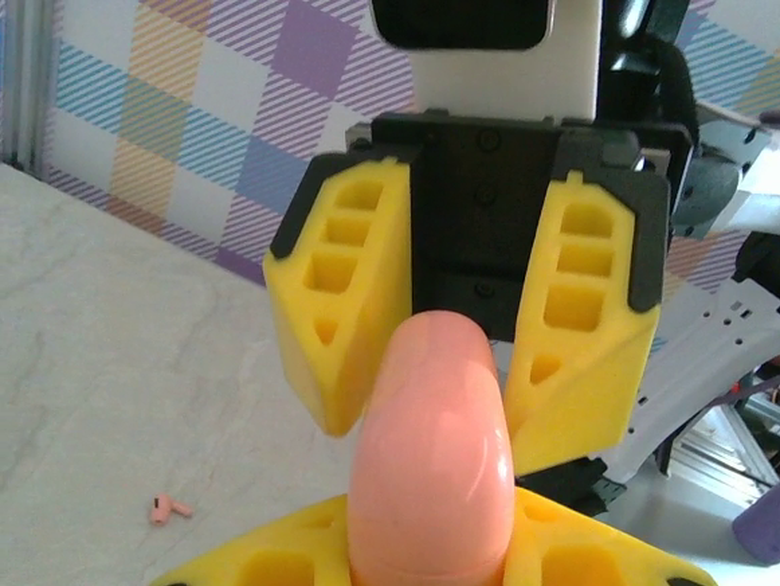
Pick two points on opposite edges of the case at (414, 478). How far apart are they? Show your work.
Actual size ≈ 2.0 cm
Endpoints: (352, 478), (513, 478)
Apparent size = 513 − 352 = 161 px
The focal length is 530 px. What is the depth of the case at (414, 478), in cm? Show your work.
Depth = focal length × actual size / apparent size = 530 × 2.0 / 161 = 6.6 cm
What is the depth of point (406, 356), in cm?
8.0
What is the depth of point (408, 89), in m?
0.658
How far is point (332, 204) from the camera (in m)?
0.121
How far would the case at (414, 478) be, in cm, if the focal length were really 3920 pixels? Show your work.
Depth = focal length × actual size / apparent size = 3920 × 2.0 / 161 = 48.7 cm
